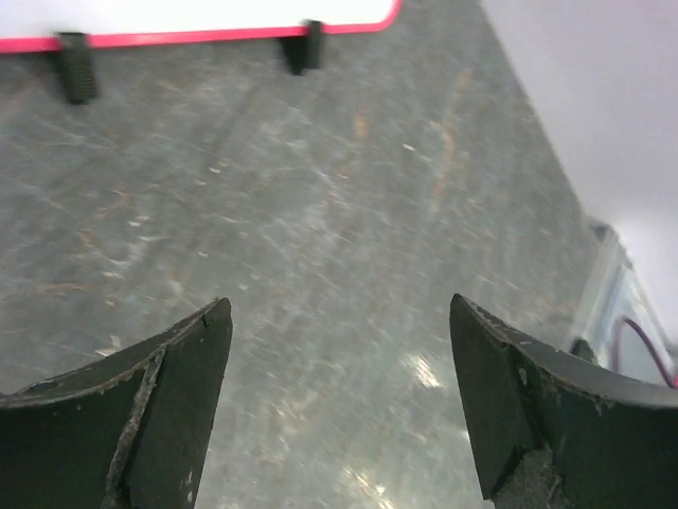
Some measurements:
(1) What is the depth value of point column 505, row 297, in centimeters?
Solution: Around 44.6 centimeters.
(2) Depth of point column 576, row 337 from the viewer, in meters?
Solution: About 0.529 meters.
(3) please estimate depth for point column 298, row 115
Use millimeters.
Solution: Roughly 311 millimeters.
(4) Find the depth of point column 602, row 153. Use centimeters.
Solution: Roughly 55.3 centimeters.
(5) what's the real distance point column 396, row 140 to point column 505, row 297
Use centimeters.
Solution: approx 20.9 centimeters
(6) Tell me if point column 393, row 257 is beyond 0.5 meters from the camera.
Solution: no
